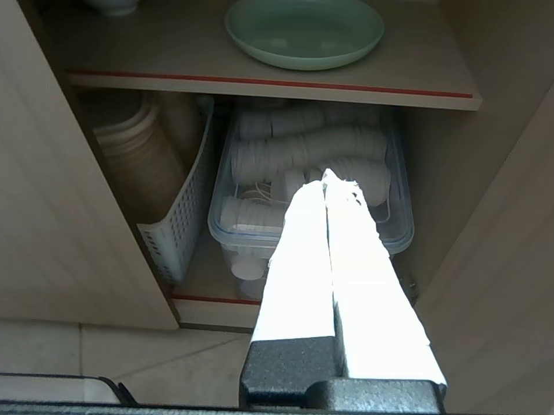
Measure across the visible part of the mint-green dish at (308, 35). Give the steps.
True size ≈ 19.2 cm
Edge pixels: (230, 35), (382, 35)
Size in pixels = 382 - 230 = 152 px
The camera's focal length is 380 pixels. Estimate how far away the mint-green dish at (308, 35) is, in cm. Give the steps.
Distance = focal length * true size / size in pixels = 380 * 19.2 / 152 = 48.0 cm
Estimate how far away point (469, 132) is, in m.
0.45
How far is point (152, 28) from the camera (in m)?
0.50
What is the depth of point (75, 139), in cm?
35.1
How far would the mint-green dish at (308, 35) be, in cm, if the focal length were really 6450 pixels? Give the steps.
Distance = focal length * true size / size in pixels = 6450 * 19.2 / 152 = 814.7 cm
